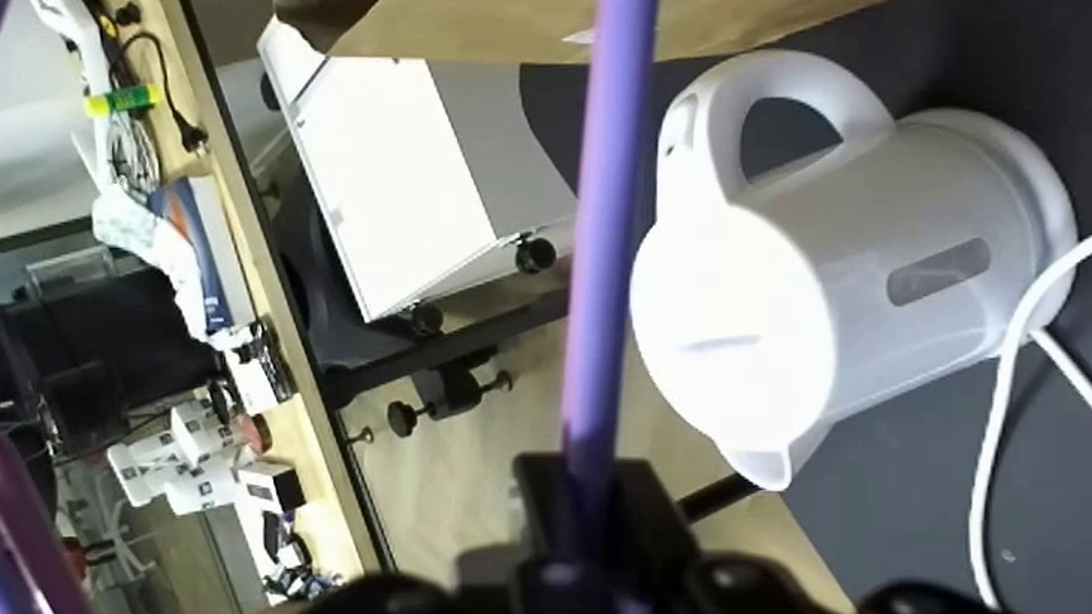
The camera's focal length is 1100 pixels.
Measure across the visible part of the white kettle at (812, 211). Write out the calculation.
Actual size ≈ 17.6 cm
Opposite edges: (719, 65), (921, 383)
Size in pixels = sqrt((921 - 719)^2 + (383 - 65)^2) = 377 px
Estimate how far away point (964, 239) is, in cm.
49.6
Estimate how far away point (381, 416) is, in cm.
240.8
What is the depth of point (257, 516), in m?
1.868
